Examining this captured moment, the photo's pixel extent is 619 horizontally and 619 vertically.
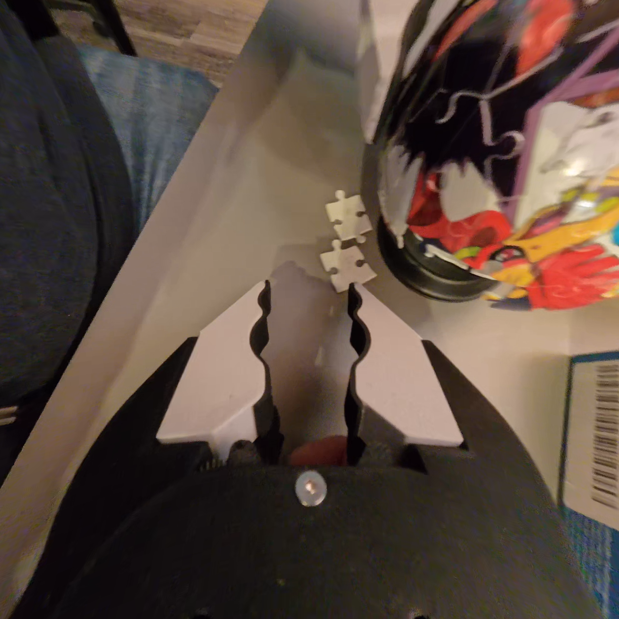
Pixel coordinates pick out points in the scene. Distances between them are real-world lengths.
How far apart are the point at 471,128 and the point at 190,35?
5.807 ft

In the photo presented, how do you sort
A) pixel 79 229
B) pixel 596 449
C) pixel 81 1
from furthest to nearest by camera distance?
1. pixel 81 1
2. pixel 79 229
3. pixel 596 449

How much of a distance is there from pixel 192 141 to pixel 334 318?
0.174 m

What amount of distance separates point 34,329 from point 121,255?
0.073m

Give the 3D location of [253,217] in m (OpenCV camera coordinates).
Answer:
(-0.040, -0.066, 0.185)

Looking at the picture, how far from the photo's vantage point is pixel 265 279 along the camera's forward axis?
0.174 m

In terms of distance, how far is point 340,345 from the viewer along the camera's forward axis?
164mm

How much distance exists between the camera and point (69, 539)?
4.6cm

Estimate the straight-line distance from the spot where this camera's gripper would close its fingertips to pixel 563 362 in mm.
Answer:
158

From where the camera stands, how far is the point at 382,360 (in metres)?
0.084

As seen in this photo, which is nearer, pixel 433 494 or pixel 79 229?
pixel 433 494

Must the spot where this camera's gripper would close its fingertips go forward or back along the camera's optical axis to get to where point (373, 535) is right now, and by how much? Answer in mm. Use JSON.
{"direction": "back", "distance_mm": 109}

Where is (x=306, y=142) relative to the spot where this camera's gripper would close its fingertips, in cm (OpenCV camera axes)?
(-0.3, -11.6, 5.1)

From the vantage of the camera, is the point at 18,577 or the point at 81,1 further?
the point at 81,1

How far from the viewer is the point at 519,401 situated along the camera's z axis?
6.18 inches

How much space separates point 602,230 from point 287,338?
13.7 cm

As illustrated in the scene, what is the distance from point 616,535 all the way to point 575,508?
0.054 feet

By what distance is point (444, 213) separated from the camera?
0.275ft

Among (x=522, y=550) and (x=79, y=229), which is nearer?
(x=522, y=550)

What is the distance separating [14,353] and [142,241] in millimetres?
90

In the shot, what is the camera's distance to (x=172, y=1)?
125.9cm

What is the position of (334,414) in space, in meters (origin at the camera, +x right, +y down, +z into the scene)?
(0.015, 0.062, 0.153)

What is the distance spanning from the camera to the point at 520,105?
63 mm

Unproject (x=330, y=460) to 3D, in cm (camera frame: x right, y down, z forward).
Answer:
(1.1, 7.9, 13.6)

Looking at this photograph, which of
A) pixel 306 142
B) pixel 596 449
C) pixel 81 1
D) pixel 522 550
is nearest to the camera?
pixel 522 550

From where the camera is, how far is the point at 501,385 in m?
0.159

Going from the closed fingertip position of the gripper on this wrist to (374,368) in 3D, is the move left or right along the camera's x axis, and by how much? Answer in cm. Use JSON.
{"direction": "right", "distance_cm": 2.0}
